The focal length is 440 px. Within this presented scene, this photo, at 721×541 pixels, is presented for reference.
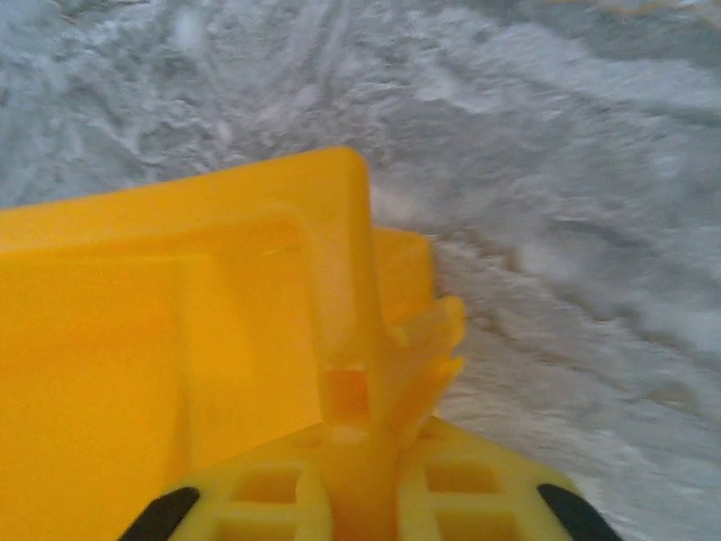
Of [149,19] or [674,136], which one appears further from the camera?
[149,19]

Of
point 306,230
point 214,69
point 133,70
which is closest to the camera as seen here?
point 306,230

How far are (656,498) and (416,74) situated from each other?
133mm

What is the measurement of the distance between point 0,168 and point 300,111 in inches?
8.50

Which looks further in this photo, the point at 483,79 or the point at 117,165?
the point at 117,165

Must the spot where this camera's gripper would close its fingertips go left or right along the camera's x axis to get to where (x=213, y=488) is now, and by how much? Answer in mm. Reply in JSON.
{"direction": "left", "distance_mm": 22}

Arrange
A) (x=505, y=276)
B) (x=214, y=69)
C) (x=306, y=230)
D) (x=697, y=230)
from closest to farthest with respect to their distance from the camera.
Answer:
(x=306, y=230), (x=697, y=230), (x=505, y=276), (x=214, y=69)

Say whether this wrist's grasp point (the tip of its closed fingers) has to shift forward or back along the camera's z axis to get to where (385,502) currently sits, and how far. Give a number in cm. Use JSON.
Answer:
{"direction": "back", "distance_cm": 2.7}

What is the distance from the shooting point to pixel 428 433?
81mm

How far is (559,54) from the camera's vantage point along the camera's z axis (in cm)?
11.5

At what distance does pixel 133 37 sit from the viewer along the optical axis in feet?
0.642

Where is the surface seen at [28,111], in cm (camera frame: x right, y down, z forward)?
(-18.3, -8.8, 23.9)

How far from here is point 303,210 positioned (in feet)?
0.206

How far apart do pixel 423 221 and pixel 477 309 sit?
0.102ft

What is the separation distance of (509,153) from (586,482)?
9.2 cm

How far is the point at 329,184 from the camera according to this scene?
6.2cm

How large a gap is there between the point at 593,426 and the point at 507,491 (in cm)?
6.9

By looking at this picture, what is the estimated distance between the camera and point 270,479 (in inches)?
2.81

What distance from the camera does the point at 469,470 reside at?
0.232ft

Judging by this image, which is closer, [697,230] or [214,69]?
[697,230]

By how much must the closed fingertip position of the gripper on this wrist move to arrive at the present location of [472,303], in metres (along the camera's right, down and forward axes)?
(0.031, -0.026, 0.036)

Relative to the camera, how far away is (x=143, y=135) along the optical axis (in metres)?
0.195

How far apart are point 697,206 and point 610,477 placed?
7.2cm

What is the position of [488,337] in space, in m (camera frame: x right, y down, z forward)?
(0.037, 0.019, 0.128)

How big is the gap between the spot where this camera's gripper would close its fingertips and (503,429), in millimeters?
53

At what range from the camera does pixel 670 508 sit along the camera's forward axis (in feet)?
0.356

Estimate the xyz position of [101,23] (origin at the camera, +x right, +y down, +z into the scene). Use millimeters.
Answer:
(-123, -117, 205)
